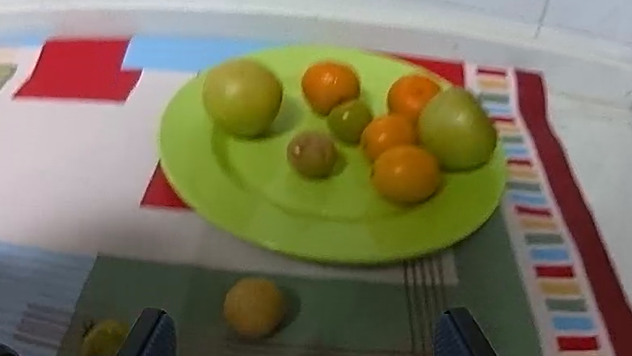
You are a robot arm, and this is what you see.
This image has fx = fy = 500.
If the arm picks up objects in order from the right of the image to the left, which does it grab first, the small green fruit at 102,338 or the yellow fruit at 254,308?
The yellow fruit
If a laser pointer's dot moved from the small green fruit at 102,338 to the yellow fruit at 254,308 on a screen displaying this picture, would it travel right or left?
Right
